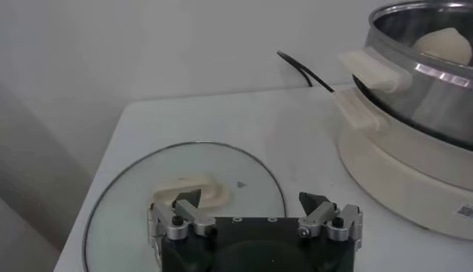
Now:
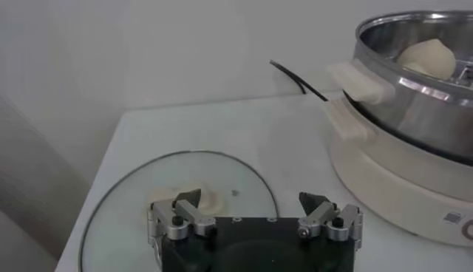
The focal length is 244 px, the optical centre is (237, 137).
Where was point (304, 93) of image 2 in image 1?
[311, 86]
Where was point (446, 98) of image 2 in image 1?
[465, 84]
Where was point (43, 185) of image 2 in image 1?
[46, 176]
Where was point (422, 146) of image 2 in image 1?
[438, 136]
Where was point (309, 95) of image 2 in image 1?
[315, 88]
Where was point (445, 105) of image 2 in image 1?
[465, 92]
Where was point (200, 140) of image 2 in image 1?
[205, 132]
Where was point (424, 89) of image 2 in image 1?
[443, 75]
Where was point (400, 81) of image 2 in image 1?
[417, 68]
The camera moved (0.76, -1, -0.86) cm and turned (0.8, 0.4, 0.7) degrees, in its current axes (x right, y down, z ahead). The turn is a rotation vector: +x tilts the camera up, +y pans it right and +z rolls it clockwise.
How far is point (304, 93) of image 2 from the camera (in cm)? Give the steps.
Same point in image 1: (311, 86)
Lens distortion: small
With the camera's turn undone = (311, 86) rotated by (-0.8, -0.4, -0.7) degrees = (308, 89)
Shift in x = 308 - 304 = 4 px, too small to triangulate
Estimated depth ~ 62.3 cm
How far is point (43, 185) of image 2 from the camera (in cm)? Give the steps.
Same point in image 1: (46, 176)
Lens distortion: small
With the camera's turn undone = (46, 176) rotated by (-0.8, -0.4, -0.7) degrees = (43, 182)
Shift in y = 182 - 185 = -3 px, too small to triangulate
Estimated depth ~ 69.1 cm
